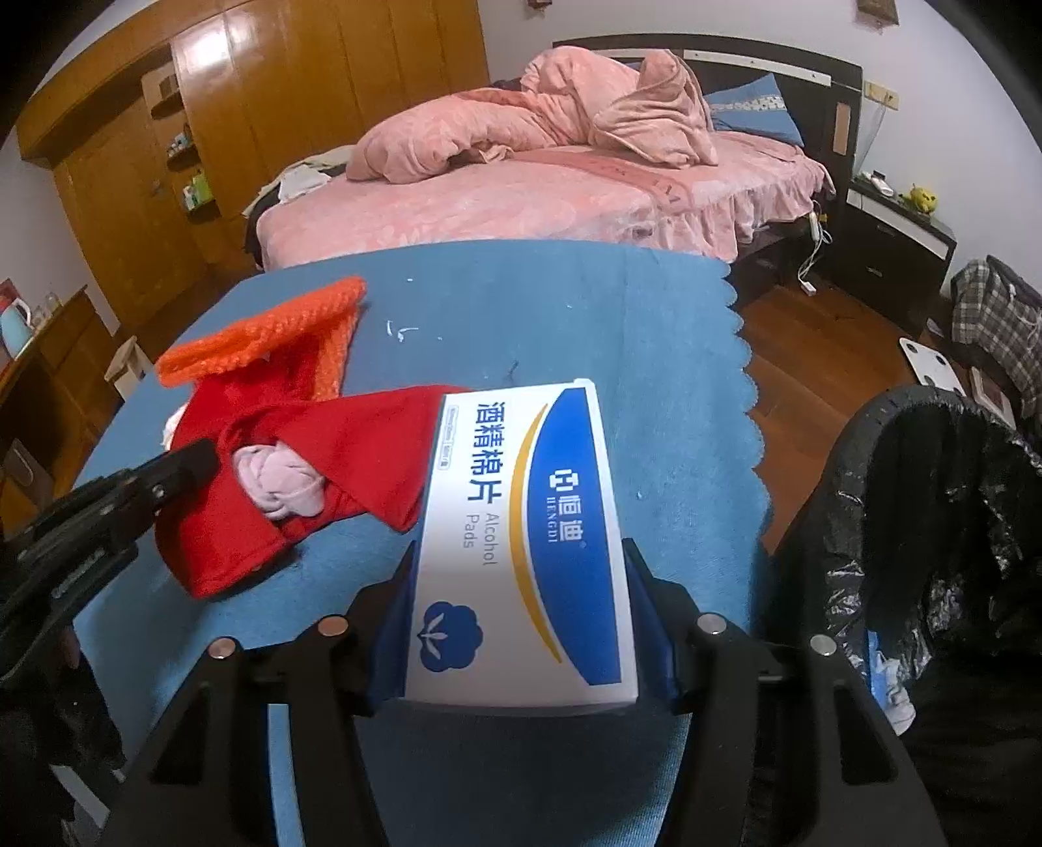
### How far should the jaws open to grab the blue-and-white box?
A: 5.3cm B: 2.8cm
A

